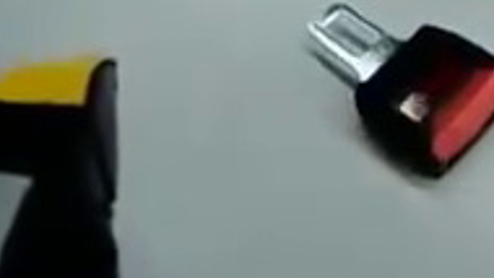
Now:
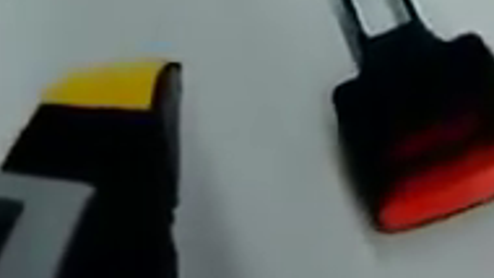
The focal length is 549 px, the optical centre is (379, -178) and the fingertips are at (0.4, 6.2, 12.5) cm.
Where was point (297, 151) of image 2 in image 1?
[333, 152]
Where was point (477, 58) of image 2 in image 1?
[437, 36]
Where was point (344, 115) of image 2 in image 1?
[361, 111]
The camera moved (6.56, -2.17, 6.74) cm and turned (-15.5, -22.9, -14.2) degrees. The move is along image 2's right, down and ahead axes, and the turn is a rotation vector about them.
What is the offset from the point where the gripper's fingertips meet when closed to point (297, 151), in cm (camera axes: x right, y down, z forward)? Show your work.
Match in image 1: (333, 152)
Lens distortion: large, but it mostly cancels out here
With the camera's turn undone = (333, 152) rotated by (15.5, 22.9, 14.2) degrees = (493, -14)
Parallax in x = 493 - 297 = 196 px
Pixels from centre = 493 - 379 = 114 px
Depth = (focal length * move right - pixels from centre * move ahead) / parallax = (549 * 6.56 - 114 * 6.74) / 196 = (3601.44 - 768.36) / 196 = 2833.08 / 196 = 14.5 cm
Right of the camera ~ -2.5 cm
Down from the camera ~ 10.1 cm
From the fingertips = (right, down, depth) - fingertips = (-2.5, 10.1, 14.5) - (0.4, 6.2, 12.5) = (-2.9, 3.9, 2.0) cm
Would the fingertips close on that exact spot? no
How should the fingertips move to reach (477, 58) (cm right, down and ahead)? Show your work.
Match in image 1: (437, 36)
Lens distortion: large, but it mostly cancels out here
With the camera's turn undone = (437, 36) rotated by (15.5, 22.9, 14.2) degrees = (626, -73)
Parallax in x = 626 - 477 = 149 px
Pixels from centre = 626 - 379 = 247 px
Depth = (focal length * move right - pixels from centre * move ahead) / parallax = (549 * 6.56 - 247 * 6.74) / 149 = (3601.44 - 1664.78) / 149 = 1936.66 / 149 = 13.0 cm
Right of the camera ~ 2.5 cm
Down from the camera ~ 6.1 cm
From the fingertips = (right, down, depth) - fingertips = (2.5, 6.1, 13.0) - (0.4, 6.2, 12.5) = (2.1, -0.1, 0.5) cm
Would the fingertips close on that exact spot? maybe
